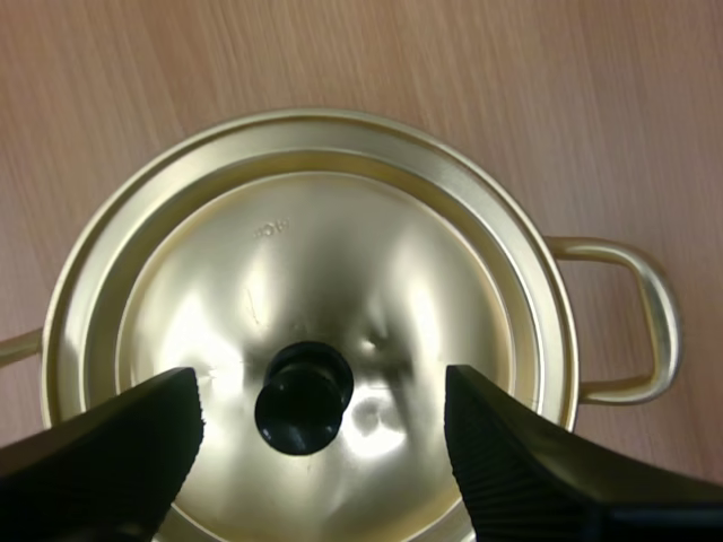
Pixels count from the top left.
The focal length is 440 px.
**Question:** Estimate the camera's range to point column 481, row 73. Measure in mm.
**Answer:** Close to 209 mm.

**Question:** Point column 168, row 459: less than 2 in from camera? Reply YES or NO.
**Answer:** NO

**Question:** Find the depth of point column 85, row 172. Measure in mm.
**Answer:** About 205 mm.

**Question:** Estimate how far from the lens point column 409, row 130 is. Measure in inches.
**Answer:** Maybe 5.5 in.

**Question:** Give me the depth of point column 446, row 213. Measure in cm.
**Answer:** It's 14.6 cm away.

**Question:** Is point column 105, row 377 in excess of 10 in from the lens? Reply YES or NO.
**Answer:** NO

